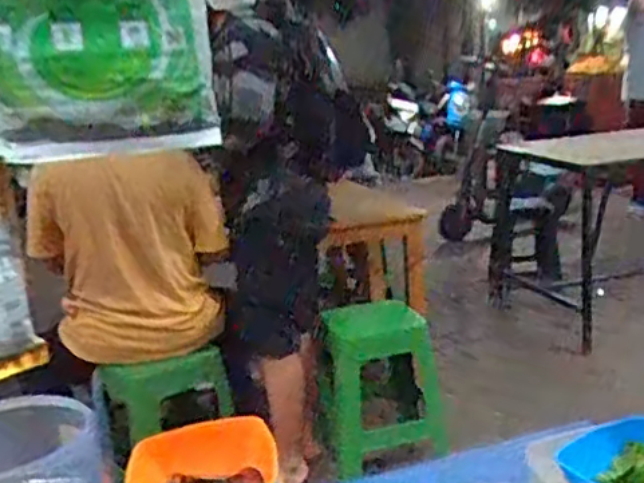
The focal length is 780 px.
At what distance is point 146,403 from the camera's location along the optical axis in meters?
2.217

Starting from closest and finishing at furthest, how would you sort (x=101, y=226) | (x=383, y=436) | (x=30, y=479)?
1. (x=30, y=479)
2. (x=101, y=226)
3. (x=383, y=436)

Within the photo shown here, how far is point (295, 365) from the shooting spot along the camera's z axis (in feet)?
7.403

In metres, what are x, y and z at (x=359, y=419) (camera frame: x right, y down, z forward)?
(0.121, 0.576, 2.480)

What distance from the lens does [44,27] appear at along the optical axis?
330 millimetres

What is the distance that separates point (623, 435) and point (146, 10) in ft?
2.158

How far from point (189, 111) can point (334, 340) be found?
1.901m

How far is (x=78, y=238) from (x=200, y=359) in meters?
0.478

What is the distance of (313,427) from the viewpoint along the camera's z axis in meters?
2.357

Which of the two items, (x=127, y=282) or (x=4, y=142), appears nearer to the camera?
(x=4, y=142)

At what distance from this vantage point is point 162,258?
1.999 meters

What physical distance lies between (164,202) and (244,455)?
1.147m

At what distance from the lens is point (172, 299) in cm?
202.3

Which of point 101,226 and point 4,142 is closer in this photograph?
point 4,142

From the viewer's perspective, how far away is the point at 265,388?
2.271 meters

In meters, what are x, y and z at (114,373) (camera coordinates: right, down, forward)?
(-0.583, 0.375, 2.211)

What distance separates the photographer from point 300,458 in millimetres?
2375

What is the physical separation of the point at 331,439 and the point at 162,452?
158.1 cm

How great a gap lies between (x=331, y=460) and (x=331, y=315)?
0.572 m

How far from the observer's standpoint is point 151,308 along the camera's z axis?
6.672 feet

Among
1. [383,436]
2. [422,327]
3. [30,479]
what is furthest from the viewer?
[383,436]

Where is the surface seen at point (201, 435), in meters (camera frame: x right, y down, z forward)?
(-0.148, 0.239, 0.954)
